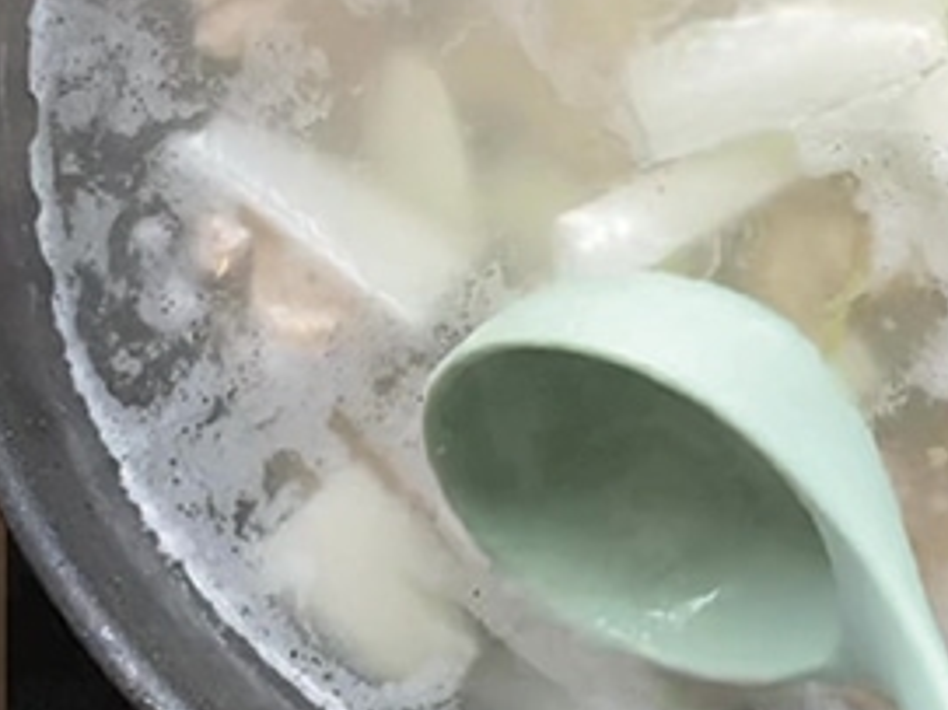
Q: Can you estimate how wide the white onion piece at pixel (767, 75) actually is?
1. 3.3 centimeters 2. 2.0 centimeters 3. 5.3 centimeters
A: 2
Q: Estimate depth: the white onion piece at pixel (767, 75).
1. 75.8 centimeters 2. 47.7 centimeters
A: 2
